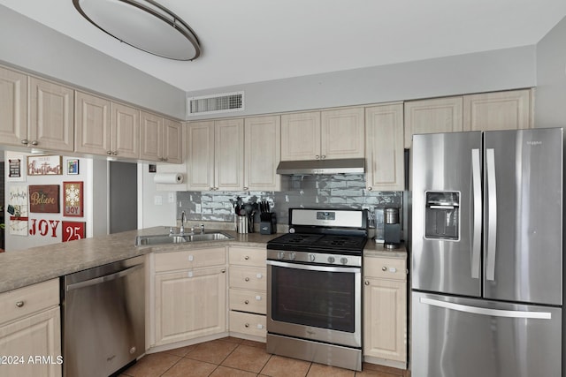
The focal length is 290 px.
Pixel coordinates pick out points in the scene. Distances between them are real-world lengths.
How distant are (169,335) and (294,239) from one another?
4.48ft

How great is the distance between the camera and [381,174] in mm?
2625

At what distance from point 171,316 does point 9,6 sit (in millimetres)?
2442

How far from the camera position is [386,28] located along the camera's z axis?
1982 mm

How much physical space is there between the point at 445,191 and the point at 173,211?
3.08m

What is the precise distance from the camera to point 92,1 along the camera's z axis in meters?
1.53

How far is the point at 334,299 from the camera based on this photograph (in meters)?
2.34

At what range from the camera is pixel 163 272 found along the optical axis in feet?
8.13

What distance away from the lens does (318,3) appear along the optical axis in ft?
5.60

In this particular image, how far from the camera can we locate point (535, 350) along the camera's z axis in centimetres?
176

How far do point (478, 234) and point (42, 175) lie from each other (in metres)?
5.70

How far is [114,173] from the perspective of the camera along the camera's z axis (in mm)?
4598

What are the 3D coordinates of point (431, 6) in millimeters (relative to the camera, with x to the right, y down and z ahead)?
(888, -1092, 1737)

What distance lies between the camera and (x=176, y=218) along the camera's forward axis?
146 inches

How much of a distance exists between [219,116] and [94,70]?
1.20 meters

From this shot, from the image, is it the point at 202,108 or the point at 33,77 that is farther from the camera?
the point at 202,108

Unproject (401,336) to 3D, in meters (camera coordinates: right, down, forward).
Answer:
(0.92, 1.15, 2.25)

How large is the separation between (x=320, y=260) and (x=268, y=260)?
47 centimetres

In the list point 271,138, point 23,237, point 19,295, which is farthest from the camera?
point 23,237

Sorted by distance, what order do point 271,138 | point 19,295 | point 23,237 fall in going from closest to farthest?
point 19,295 → point 271,138 → point 23,237

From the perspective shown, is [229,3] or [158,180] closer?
[229,3]

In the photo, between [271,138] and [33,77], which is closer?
[33,77]

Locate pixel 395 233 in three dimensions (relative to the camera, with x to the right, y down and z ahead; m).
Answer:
(0.94, 0.38, 2.42)
